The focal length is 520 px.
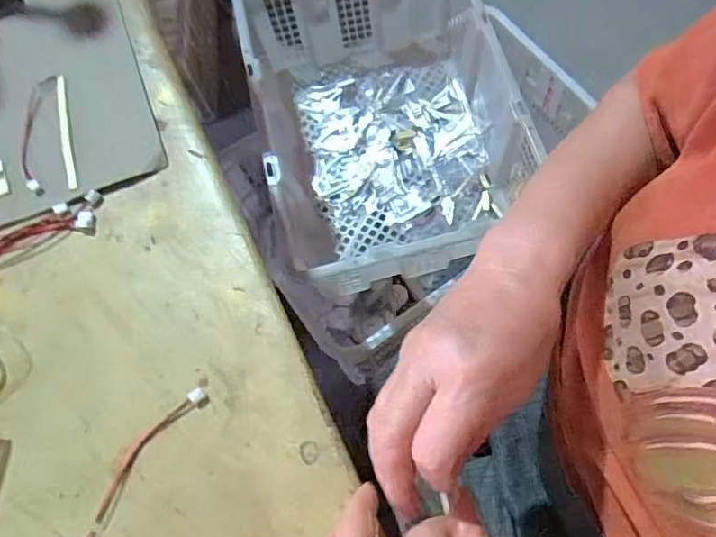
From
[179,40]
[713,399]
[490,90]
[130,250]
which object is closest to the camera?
[713,399]

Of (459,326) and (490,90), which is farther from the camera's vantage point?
(490,90)

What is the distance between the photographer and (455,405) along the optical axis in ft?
0.767

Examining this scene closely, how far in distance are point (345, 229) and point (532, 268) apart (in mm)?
565

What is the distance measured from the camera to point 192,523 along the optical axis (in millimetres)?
314

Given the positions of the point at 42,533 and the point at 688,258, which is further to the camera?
the point at 42,533

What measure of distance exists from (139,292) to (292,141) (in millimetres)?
548

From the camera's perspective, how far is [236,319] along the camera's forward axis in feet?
1.158

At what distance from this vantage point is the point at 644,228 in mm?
300

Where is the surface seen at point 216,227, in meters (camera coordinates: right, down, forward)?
(-0.096, -0.029, 0.374)

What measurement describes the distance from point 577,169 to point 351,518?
0.251 metres

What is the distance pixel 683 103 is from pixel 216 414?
1.123 ft

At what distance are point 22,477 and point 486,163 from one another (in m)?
0.688

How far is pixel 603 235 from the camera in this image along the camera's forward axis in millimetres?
328

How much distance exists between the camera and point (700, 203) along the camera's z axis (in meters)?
0.264

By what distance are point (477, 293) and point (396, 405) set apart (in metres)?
0.070

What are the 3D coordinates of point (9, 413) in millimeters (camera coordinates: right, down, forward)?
(-208, 86, 347)

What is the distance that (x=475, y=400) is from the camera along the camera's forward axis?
0.231m

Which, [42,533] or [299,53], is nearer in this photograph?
[42,533]

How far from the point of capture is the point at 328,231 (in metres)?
0.828

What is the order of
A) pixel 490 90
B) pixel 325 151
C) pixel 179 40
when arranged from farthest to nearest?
1. pixel 179 40
2. pixel 325 151
3. pixel 490 90

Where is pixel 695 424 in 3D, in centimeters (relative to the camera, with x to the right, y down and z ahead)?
(17.4, 8.0, 25.6)

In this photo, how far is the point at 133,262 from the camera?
374 millimetres
